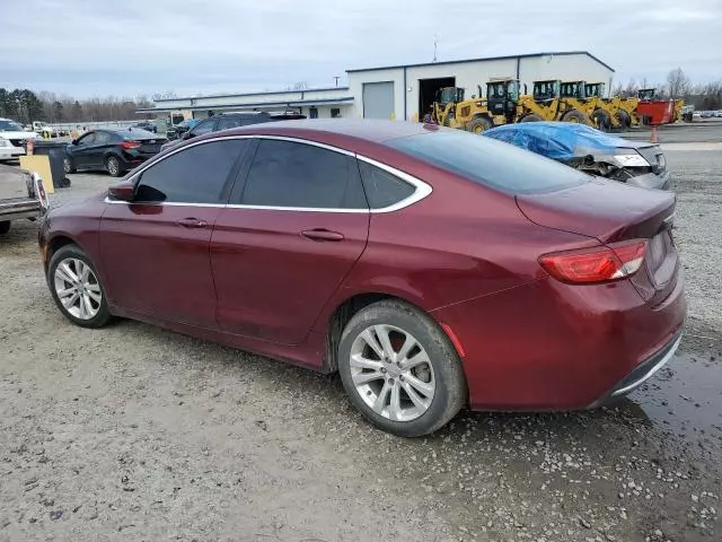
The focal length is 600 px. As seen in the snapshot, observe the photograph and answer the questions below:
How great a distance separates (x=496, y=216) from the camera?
9.29 feet

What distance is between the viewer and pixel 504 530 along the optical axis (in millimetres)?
2510

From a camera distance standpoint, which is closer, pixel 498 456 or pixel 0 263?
pixel 498 456

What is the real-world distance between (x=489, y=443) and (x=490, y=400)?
0.37 meters

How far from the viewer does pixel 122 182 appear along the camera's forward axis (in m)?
4.47

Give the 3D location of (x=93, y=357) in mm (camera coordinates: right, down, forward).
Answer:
(-1951, 628, 4375)

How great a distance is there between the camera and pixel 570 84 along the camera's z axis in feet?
110

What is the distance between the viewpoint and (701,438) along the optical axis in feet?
10.2

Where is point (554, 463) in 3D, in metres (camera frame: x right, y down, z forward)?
(0.95, 0.95, 2.95)

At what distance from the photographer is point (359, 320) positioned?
321cm

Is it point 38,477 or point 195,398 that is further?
point 195,398

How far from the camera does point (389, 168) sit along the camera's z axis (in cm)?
319

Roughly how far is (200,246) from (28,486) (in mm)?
1623

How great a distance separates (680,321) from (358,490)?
1.87 meters

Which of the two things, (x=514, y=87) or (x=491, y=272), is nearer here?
(x=491, y=272)

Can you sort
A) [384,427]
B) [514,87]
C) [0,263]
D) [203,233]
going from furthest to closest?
[514,87] > [0,263] > [203,233] > [384,427]

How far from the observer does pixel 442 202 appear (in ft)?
9.75

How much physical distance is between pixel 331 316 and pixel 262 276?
52 centimetres

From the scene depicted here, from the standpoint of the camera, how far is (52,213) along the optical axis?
504 centimetres

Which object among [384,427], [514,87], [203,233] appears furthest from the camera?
[514,87]

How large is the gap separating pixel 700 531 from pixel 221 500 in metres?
2.04

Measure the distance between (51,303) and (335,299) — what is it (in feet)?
12.2

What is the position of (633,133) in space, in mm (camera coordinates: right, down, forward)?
(14891, -7492, 32844)
